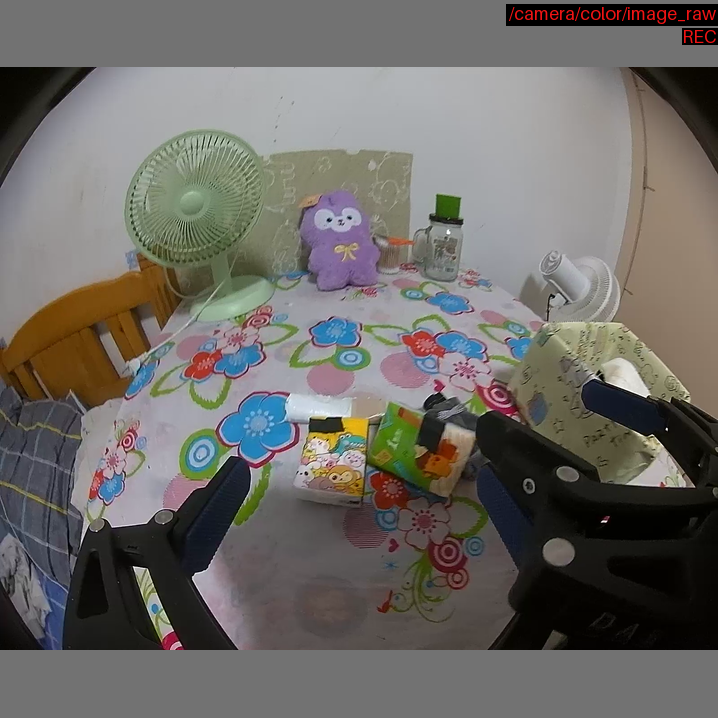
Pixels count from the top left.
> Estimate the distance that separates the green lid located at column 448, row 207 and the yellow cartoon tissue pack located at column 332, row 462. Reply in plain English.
506 mm
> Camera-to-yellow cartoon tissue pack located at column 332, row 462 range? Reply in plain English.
The depth is 200 mm.
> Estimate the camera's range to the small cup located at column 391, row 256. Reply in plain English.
Estimated at 540 mm.
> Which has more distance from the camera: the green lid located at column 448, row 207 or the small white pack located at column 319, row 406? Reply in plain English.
The green lid is farther.
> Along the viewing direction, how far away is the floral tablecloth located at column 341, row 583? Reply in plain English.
Depth: 151 mm.
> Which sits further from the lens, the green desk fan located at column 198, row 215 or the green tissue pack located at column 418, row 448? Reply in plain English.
The green desk fan.
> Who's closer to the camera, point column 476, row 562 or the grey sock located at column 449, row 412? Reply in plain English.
Point column 476, row 562 is closer to the camera.
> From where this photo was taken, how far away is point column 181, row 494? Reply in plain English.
Roughly 192 mm.
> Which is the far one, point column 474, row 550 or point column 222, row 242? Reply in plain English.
Point column 222, row 242.
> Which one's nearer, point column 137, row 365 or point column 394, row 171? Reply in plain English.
Point column 137, row 365 is closest.
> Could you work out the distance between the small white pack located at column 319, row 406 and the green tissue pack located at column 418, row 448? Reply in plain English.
~104 mm
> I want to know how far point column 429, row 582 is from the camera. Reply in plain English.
Somewhere near 149 mm.
